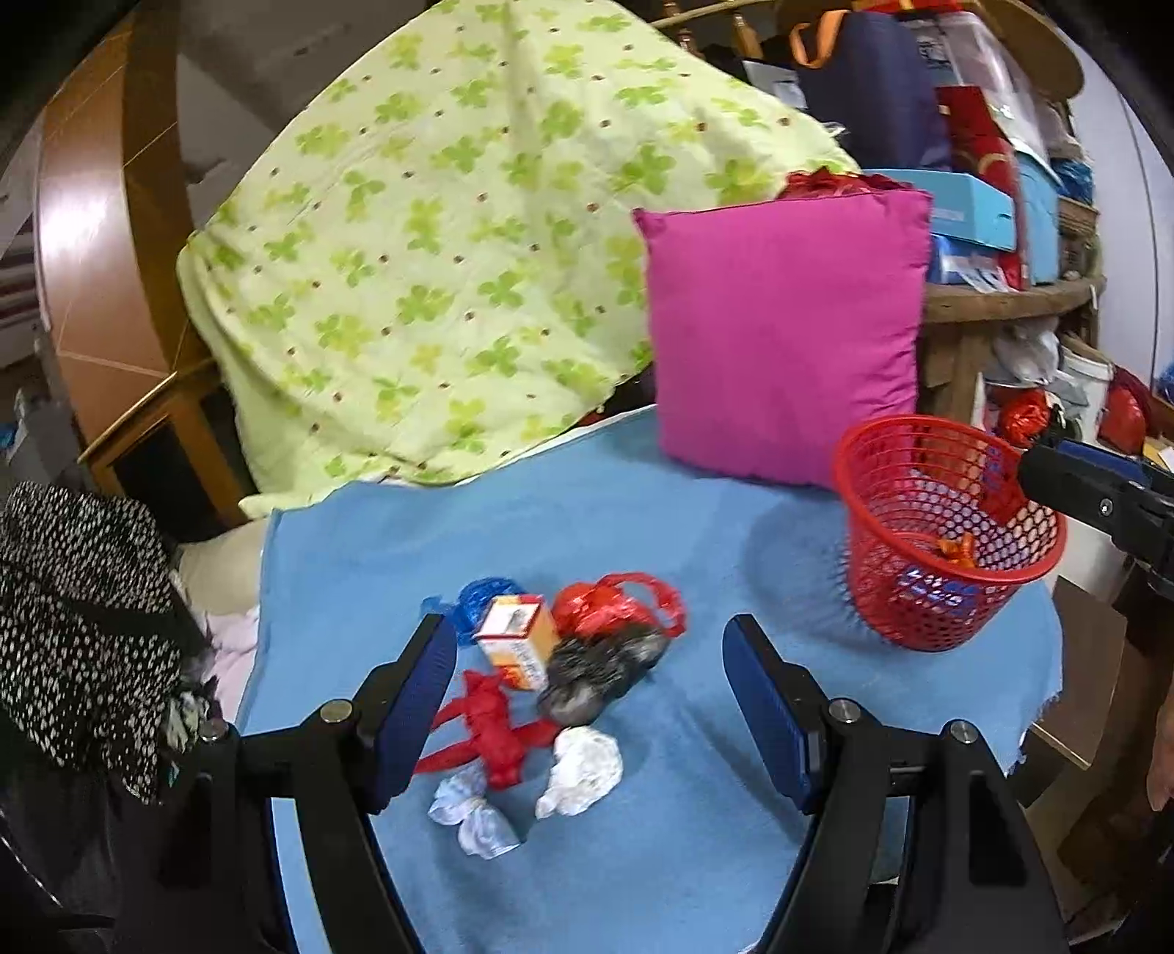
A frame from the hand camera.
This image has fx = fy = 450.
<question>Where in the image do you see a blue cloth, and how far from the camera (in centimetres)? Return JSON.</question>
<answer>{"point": [660, 528], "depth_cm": 55}</answer>
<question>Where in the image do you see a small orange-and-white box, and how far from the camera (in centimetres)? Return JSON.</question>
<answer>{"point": [516, 636], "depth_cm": 35}</answer>
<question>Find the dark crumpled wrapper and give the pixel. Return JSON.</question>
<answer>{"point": [597, 672]}</answer>
